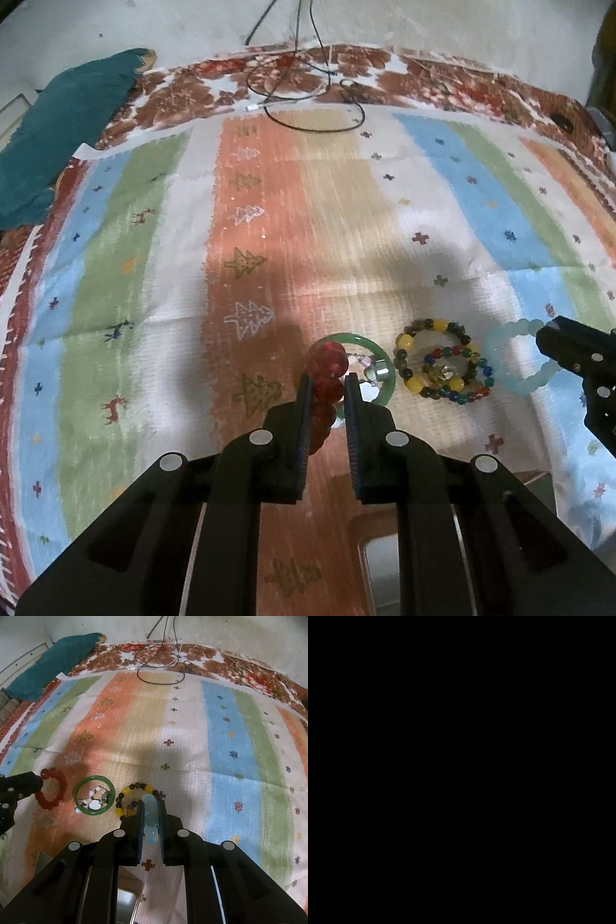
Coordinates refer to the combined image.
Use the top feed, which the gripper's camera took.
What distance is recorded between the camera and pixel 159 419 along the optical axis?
0.688 ft

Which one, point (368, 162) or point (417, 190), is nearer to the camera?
point (417, 190)

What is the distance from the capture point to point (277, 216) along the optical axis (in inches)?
12.52

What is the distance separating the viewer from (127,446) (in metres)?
0.197

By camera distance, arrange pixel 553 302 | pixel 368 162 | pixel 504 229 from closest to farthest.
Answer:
pixel 553 302
pixel 504 229
pixel 368 162

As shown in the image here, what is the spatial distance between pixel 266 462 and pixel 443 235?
0.318 m

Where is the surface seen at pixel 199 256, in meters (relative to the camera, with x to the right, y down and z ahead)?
(-0.115, -0.055, 0.290)

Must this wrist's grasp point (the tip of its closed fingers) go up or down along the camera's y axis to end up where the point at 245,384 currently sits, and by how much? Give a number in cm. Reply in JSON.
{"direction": "down", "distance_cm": 2.5}

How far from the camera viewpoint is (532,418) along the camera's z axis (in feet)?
0.661

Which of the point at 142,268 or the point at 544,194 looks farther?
the point at 544,194

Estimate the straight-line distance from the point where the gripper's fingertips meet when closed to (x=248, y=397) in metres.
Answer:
0.113

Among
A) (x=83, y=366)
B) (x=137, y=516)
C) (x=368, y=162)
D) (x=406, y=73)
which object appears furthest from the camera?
(x=406, y=73)

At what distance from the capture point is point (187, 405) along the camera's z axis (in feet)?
0.709

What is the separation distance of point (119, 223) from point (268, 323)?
266mm

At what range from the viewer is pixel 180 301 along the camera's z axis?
0.263 metres

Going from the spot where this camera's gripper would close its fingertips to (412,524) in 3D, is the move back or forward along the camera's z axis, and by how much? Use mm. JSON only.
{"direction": "back", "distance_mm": 86}

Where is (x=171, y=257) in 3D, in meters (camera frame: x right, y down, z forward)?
(-0.149, -0.056, 0.292)

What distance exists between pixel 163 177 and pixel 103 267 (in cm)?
16.7

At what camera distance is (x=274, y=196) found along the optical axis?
33.4 cm

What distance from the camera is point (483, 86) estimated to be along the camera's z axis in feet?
1.791

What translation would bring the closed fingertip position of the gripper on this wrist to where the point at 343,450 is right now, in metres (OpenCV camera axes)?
(0.017, 0.072, 0.073)

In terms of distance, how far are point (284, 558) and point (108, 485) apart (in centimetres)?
16.3

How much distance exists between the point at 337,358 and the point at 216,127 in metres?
0.491

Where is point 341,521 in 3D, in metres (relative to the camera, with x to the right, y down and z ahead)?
(0.022, 0.159, 0.173)

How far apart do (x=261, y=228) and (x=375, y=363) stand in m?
0.187

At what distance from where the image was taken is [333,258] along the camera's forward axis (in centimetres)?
29.0

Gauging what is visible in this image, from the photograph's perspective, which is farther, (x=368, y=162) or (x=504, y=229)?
(x=368, y=162)
